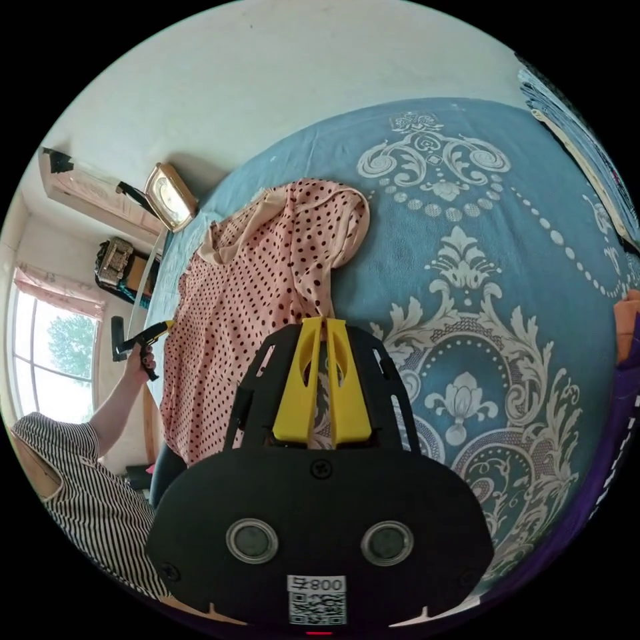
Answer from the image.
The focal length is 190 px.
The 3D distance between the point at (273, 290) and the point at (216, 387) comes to 18.6cm.
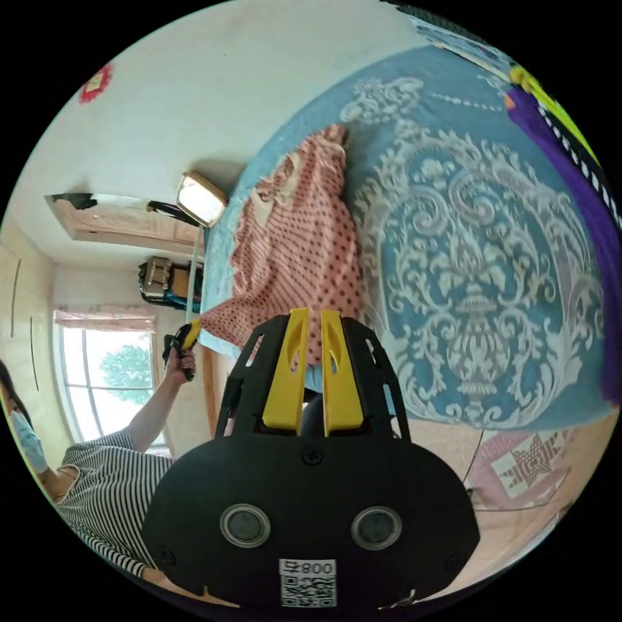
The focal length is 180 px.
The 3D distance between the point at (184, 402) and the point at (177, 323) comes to 135.7cm.
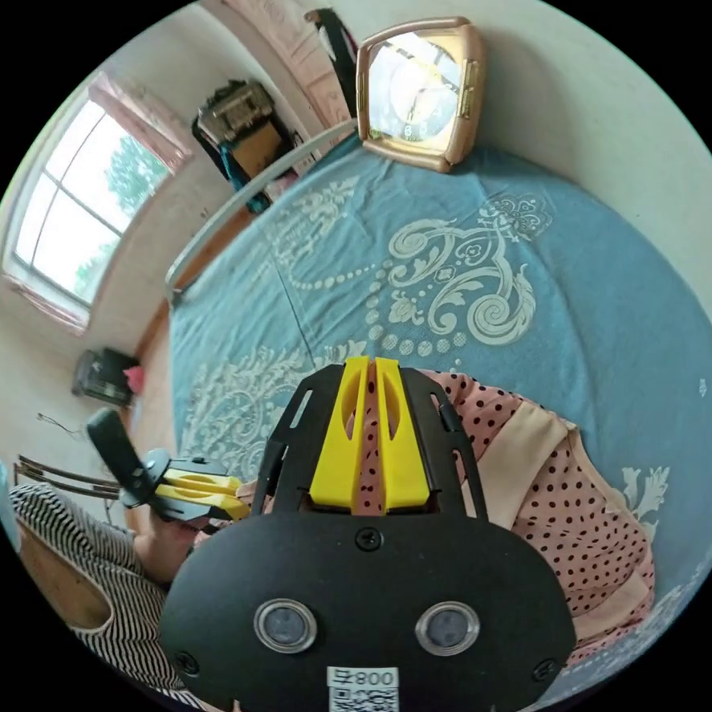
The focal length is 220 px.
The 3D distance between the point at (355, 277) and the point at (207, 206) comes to 258.1cm.
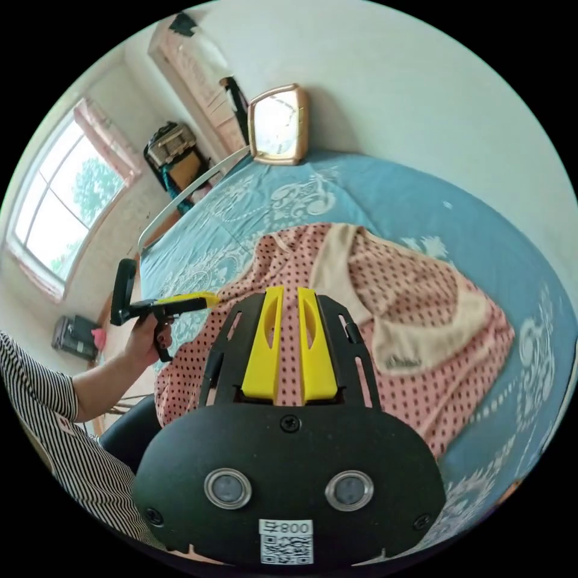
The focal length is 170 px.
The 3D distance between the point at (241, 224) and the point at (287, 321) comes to 34.0cm.
